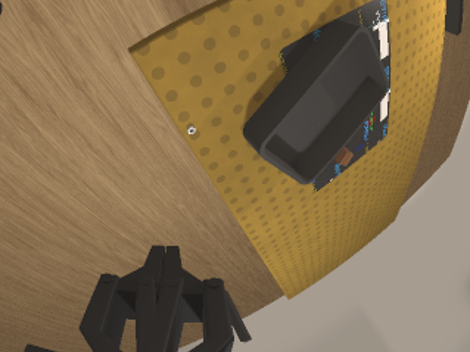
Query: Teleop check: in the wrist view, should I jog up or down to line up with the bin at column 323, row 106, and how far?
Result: up by 1.0 centimeters
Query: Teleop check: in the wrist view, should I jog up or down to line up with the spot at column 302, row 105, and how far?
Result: up by 1.4 centimeters
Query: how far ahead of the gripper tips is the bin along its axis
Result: 32.2 centimeters
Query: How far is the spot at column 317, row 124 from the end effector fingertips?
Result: 39.9 centimeters
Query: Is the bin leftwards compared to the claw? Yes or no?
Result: no
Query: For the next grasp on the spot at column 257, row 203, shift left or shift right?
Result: right
